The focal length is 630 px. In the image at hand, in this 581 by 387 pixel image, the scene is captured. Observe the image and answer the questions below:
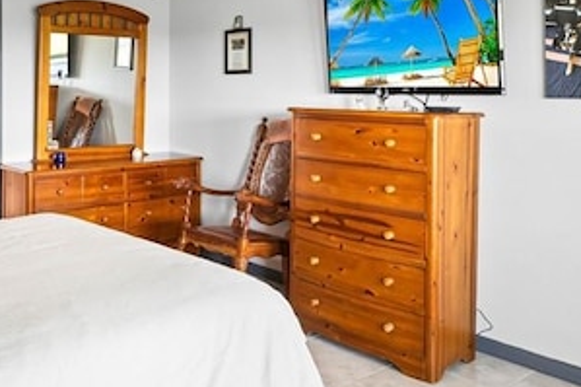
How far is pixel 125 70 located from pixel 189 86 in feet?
1.87

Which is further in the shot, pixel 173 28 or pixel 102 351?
pixel 173 28

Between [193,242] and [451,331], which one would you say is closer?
[451,331]

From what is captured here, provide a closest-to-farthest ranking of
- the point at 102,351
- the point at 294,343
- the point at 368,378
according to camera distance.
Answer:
the point at 102,351 → the point at 294,343 → the point at 368,378

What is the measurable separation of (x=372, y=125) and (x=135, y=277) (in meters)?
1.69

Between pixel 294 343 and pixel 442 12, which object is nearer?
pixel 294 343

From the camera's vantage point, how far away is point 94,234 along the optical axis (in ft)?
9.29

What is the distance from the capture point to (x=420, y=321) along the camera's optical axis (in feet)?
11.3

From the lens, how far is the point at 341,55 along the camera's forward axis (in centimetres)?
413

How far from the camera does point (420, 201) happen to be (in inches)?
132

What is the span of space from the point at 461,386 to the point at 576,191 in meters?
1.10

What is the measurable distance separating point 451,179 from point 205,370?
1.89 metres

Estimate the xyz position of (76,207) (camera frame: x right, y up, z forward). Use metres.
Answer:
(-1.52, -0.11, 4.35)

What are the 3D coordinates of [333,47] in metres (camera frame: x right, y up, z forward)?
(0.27, 0.96, 4.16)

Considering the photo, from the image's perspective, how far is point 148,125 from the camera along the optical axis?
527 centimetres

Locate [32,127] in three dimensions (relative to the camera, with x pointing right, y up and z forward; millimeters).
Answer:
(-1924, 480, 4450)

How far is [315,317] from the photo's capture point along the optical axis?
3848 mm

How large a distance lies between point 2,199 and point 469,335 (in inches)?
122

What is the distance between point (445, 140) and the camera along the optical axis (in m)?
3.35

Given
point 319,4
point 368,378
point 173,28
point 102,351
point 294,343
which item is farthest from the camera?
point 173,28

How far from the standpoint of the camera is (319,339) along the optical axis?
391 centimetres

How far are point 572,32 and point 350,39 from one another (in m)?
1.24

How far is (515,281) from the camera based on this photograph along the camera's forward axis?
12.1 ft
